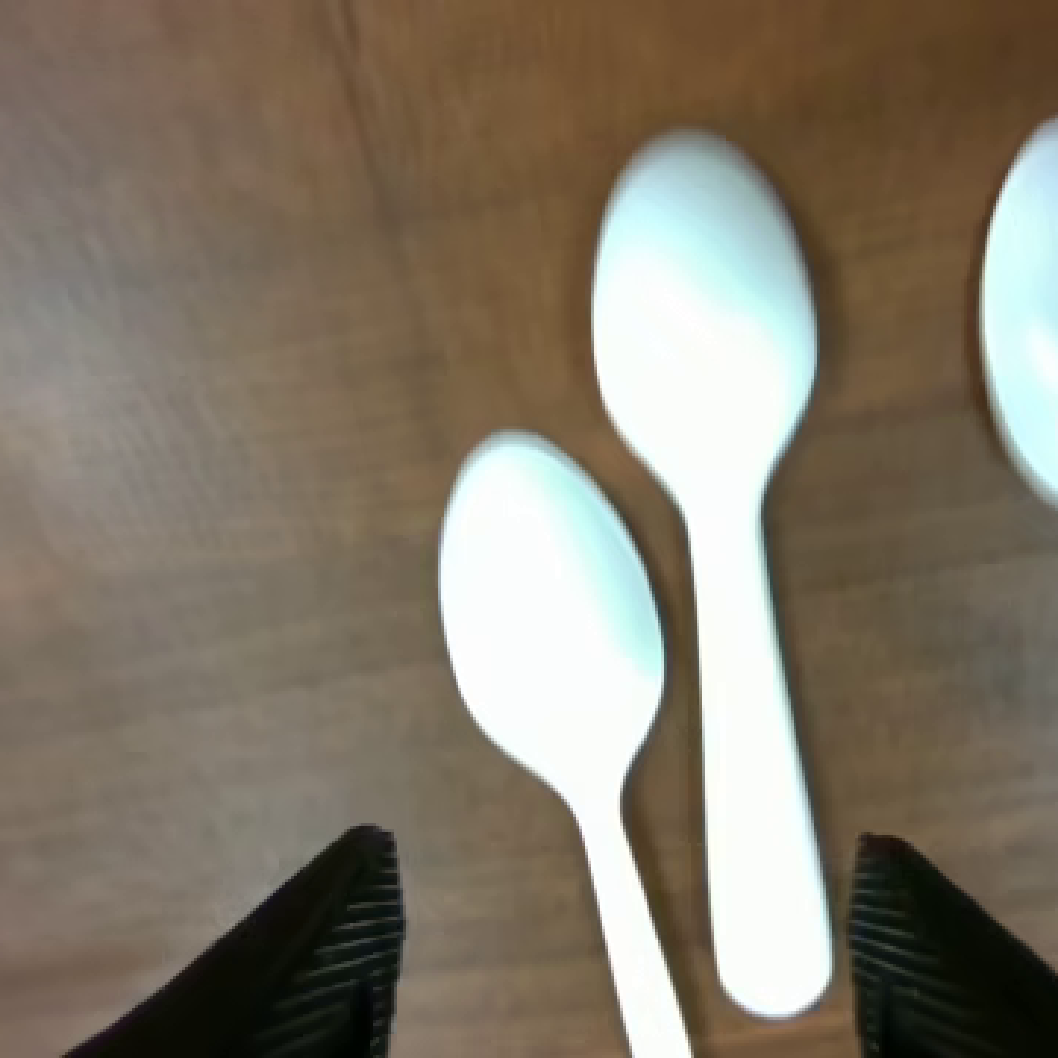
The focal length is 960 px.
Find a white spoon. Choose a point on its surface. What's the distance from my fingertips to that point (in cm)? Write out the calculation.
Where the fingertips would meet: pixel (620, 877), depth ≈ 9.5 cm
White spoon: pixel (700, 280), depth ≈ 14.5 cm
Ahead = object depth - fingertip depth = 14.5 - 9.5 = 5.0 cm
Right of the fingertips ≈ 1.2 cm
Down from the fingertips ≈ -7.2 cm
Distance = √(ahead² + right² + down²) = √(5.0² + 1.2² + (-7.2)²) = 8.8 cm
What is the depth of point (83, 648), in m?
0.173
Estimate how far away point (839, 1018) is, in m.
0.193
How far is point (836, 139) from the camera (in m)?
0.143
